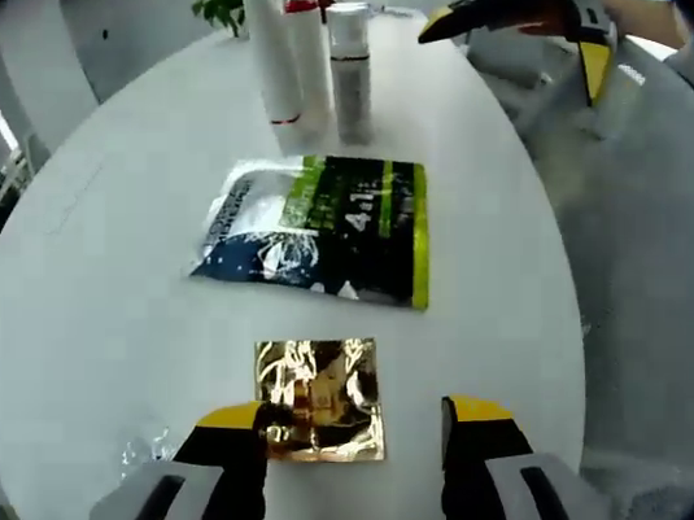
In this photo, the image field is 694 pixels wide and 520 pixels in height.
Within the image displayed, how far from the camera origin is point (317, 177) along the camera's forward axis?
20.3cm

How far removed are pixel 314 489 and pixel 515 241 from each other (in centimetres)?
19.9

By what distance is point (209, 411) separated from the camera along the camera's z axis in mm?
120

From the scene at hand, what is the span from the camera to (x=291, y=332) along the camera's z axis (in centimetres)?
14.4

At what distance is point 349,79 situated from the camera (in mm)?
176

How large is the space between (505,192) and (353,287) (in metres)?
0.15

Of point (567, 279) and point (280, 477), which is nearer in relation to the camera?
point (280, 477)

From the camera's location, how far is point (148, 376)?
0.421ft

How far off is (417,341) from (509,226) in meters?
0.12

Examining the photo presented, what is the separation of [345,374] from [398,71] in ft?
1.36

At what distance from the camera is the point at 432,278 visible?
0.520 feet

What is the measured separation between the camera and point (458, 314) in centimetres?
14.6

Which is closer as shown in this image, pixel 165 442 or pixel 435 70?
pixel 165 442

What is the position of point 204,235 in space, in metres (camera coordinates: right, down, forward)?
(-0.104, -0.019, 0.183)

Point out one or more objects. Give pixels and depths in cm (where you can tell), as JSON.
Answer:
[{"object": "clear cap", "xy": [349, 33]}, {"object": "tall white tube", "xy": [267, 44], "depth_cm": 14.2}, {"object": "white bottle", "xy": [309, 61], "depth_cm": 19.9}, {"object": "small gold foil sachet", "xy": [319, 400], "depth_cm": 12.4}, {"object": "dark sachet pack", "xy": [318, 228], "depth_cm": 17.6}]

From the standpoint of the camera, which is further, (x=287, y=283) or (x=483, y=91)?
(x=483, y=91)

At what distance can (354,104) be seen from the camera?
196mm

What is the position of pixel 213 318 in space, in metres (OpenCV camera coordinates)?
(-0.081, 0.035, 0.150)
